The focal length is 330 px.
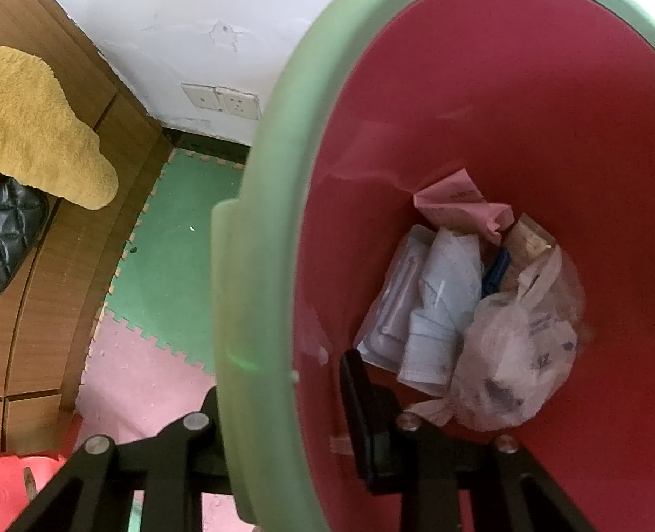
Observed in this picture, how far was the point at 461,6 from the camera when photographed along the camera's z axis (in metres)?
0.082

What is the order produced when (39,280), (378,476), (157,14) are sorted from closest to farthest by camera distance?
(378,476), (157,14), (39,280)

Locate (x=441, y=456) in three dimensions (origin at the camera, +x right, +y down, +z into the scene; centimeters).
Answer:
(2.9, 4.6, 6.9)

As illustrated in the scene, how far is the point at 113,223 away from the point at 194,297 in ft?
0.977

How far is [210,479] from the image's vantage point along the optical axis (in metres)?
0.067

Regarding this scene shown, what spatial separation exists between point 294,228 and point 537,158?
19.3 centimetres

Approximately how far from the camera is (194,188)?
0.867m

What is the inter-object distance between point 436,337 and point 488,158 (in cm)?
12.9

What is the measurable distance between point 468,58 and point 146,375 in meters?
0.973

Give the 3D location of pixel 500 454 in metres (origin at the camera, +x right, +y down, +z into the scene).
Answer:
(0.044, 0.046, 0.066)

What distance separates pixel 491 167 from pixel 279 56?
1.209 feet

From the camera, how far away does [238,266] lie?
0.194 feet

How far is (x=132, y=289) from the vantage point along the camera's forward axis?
0.832 metres

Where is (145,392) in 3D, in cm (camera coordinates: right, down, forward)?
(-50.7, 35.7, 79.7)

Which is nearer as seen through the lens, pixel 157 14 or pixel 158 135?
pixel 157 14

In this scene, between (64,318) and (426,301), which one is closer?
(426,301)

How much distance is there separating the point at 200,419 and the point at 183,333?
823 mm

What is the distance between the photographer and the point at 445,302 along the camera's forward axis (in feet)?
0.755

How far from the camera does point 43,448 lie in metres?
0.603

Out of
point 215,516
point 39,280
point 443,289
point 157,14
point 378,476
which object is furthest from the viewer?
point 215,516

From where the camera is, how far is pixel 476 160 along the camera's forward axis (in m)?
0.196

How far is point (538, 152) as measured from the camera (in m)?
0.172

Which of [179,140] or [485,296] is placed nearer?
[485,296]
